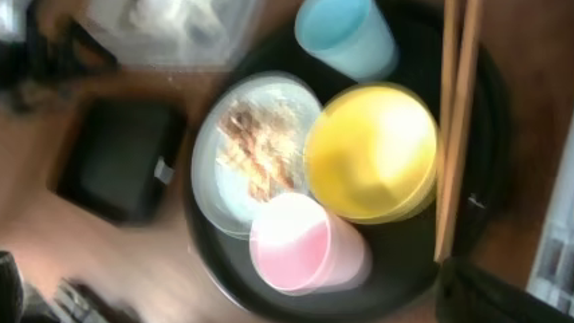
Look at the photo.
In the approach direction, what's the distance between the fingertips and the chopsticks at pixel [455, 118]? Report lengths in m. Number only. 0.259
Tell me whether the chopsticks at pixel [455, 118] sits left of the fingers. no
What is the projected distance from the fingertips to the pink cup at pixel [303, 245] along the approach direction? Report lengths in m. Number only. 0.201
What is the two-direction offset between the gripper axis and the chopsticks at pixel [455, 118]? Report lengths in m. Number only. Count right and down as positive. 0.190, 0.081
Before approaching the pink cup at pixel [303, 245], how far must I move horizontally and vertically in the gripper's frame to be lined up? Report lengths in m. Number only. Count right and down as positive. 0.061, 0.167
